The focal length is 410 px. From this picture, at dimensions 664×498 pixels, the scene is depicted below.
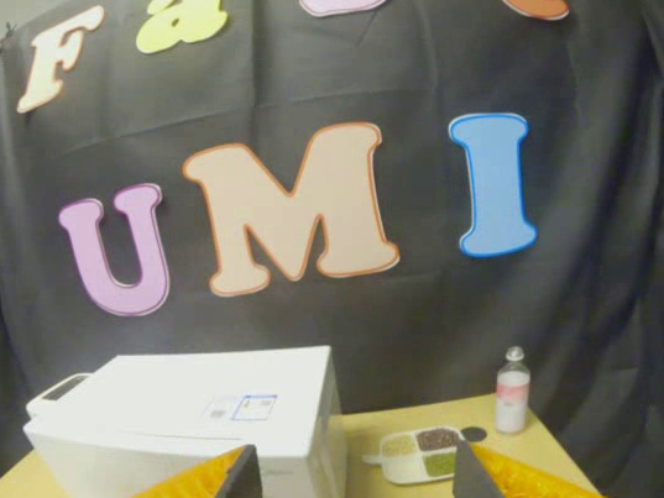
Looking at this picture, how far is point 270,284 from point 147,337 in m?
0.331

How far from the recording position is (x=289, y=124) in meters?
0.688

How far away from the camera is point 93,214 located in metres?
0.759

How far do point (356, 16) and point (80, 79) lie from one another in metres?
0.632

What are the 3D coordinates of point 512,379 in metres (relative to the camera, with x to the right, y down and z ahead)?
(0.310, 0.250, 0.594)

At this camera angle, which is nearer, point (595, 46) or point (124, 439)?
point (124, 439)

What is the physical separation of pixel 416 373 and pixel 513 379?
228 mm

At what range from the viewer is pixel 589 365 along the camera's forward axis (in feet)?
2.442

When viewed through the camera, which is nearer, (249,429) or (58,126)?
(249,429)

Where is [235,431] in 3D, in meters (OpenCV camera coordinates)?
(-0.109, 0.224, 0.382)

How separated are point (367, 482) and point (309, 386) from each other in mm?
259

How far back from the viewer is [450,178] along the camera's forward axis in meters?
0.690

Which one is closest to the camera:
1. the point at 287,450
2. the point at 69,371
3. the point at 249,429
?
the point at 287,450

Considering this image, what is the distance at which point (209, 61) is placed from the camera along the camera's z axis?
681 mm

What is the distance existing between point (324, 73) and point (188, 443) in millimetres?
696

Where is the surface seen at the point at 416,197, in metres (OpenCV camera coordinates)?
(0.151, -0.109, 0.701)

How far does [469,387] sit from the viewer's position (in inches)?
30.08

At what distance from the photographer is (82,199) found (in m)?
0.754

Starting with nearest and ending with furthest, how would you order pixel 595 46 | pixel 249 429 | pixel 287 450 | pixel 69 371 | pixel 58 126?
1. pixel 287 450
2. pixel 249 429
3. pixel 595 46
4. pixel 58 126
5. pixel 69 371

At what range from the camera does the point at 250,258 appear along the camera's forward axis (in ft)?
2.438

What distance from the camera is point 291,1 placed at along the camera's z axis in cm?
65.2

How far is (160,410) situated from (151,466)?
0.315 ft

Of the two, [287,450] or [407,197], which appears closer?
[287,450]
